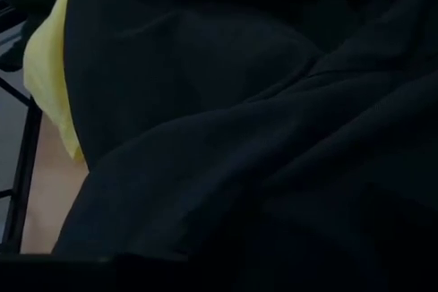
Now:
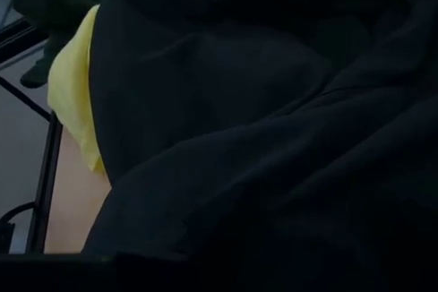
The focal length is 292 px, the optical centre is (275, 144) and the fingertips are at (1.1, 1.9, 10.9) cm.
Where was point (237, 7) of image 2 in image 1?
out of view
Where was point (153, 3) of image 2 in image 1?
out of view
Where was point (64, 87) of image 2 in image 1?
[40, 66]
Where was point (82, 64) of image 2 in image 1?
[58, 43]
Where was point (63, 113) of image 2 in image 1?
[40, 95]
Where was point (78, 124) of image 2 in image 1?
[56, 108]
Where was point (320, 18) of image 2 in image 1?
[308, 1]
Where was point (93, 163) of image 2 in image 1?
[73, 150]
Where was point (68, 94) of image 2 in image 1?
[45, 74]
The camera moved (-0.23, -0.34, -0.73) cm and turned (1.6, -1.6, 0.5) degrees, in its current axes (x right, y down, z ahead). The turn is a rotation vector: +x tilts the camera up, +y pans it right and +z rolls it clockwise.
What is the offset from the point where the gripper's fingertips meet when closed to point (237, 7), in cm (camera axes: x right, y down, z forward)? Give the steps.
Match in image 1: out of view, so can't triangulate
Estimated depth ~ 17.8 cm
Right of the camera = (x - centre x) * depth / focal length = (237 - 275) * 17.8 / 292 = -2.3 cm
Down from the camera = (y - centre y) * depth / focal length = (7 - 144) * 17.8 / 292 = -8.4 cm
From the fingertips = (right, down, depth) - fingertips = (-2.3, -8.4, 17.8) - (1.1, 1.9, 10.9) = (-3.4, -10.3, 6.9) cm
Is that point where the fingertips would close? no
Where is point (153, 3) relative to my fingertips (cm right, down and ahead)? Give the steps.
Match in image 1: out of view, so can't triangulate
Estimated depth ~ 16.6 cm
Right of the camera = (x - centre x) * depth / focal length = (153 - 275) * 16.6 / 292 = -6.9 cm
Down from the camera = (y - centre y) * depth / focal length = (3 - 144) * 16.6 / 292 = -8.0 cm
From the fingertips = (right, down, depth) - fingertips = (-6.9, -8.0, 16.6) - (1.1, 1.9, 10.9) = (-8.0, -9.9, 5.7) cm
Is that point where the fingertips would close? no
